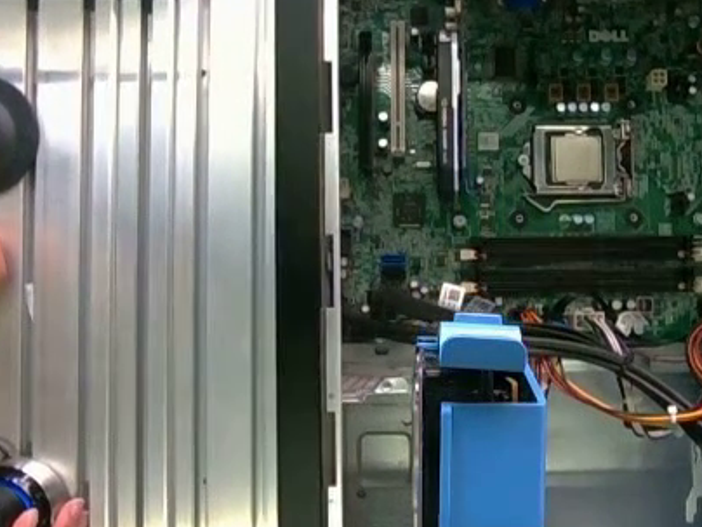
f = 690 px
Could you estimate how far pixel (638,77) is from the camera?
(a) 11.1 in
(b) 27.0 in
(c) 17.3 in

c

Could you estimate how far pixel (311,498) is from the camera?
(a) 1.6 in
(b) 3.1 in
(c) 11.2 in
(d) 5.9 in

c

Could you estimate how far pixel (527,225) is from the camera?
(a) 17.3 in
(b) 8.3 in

a

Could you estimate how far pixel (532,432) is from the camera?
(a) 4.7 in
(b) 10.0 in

a

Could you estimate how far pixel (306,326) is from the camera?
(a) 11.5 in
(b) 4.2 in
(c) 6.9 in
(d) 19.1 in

a

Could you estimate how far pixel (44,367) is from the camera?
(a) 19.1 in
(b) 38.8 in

a

